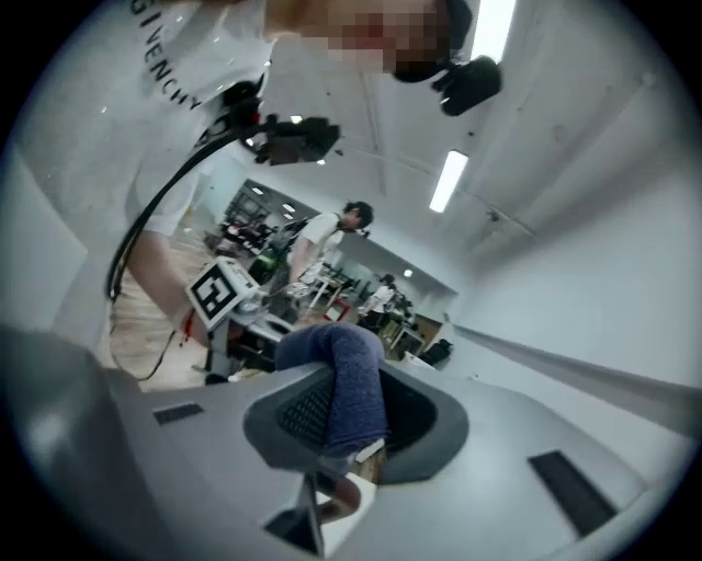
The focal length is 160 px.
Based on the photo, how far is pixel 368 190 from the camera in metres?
4.131

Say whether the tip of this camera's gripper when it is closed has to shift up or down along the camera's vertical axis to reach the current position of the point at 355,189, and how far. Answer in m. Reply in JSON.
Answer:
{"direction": "up", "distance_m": 2.521}

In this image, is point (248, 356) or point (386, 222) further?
point (386, 222)

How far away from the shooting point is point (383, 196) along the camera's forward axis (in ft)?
13.229

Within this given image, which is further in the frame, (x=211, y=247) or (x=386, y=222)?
(x=386, y=222)

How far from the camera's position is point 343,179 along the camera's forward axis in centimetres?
430.6

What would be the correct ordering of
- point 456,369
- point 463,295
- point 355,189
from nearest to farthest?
point 456,369
point 463,295
point 355,189

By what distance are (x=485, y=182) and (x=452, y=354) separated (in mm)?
2847

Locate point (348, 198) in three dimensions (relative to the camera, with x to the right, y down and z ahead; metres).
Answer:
(-0.178, -2.180, 4.240)

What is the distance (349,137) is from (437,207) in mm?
2402

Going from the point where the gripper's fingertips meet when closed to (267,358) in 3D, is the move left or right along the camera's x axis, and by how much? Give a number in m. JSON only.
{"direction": "left", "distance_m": 0.100}

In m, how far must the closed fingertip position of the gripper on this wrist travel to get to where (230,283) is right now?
0.152

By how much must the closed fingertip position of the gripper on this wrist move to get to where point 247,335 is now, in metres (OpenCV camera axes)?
(-0.116, 0.012, 0.060)

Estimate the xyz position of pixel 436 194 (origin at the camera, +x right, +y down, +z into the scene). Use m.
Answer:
(1.196, -1.253, 2.159)

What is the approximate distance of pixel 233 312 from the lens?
0.162m

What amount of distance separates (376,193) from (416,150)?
179.1 centimetres

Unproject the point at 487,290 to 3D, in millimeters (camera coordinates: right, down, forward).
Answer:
(2335, 206, 2474)

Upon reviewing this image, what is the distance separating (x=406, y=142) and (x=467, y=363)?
367.3 cm

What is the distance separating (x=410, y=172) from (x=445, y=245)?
183.0cm

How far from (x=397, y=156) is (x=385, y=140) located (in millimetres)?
379

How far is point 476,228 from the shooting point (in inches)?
110.20

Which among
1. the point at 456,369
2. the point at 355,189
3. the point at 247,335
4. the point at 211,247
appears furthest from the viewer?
the point at 355,189

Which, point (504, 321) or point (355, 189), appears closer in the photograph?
point (504, 321)

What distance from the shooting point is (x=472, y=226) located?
283.7 cm

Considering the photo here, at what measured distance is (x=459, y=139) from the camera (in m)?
1.597

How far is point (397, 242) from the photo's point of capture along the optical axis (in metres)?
3.823

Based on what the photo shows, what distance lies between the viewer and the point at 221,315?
0.151 m
